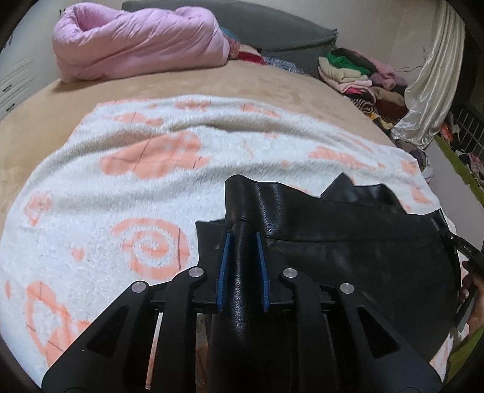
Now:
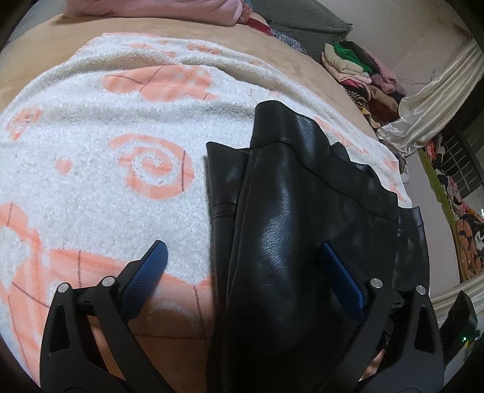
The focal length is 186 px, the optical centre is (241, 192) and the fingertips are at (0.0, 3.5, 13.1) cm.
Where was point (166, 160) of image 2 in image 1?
[163, 242]
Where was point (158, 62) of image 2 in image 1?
[146, 135]
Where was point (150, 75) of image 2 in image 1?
[140, 152]
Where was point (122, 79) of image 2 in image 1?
[116, 161]
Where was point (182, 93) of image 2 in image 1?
[172, 166]
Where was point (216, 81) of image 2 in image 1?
[205, 142]
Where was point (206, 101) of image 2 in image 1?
[195, 170]
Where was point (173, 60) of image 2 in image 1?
[160, 129]
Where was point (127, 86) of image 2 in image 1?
[121, 167]
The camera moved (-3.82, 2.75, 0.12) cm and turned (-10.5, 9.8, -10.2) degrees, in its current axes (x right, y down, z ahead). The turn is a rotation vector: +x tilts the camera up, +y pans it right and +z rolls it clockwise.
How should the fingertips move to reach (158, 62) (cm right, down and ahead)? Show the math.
Match in image 1: (146, 135)
Lens distortion: too large to triangulate
Estimated depth ≈ 17.8 cm
Right of the camera ≈ -10.7 cm
Down from the camera ≈ -16.9 cm
From the fingertips = (right, down, depth) - fingertips = (-10.7, -16.9, 17.8) - (0.0, 3.5, 13.1) = (-10.7, -20.4, 4.7) cm
Between the fingers? no
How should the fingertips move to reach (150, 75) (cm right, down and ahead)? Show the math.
Match in image 1: (140, 152)
Lens distortion: too large to triangulate
Estimated depth ≈ 16.8 cm
Right of the camera ≈ -10.8 cm
Down from the camera ≈ -13.9 cm
From the fingertips = (right, down, depth) - fingertips = (-10.8, -13.9, 16.8) - (0.0, 3.5, 13.1) = (-10.8, -17.4, 3.7) cm
Between the fingers? no
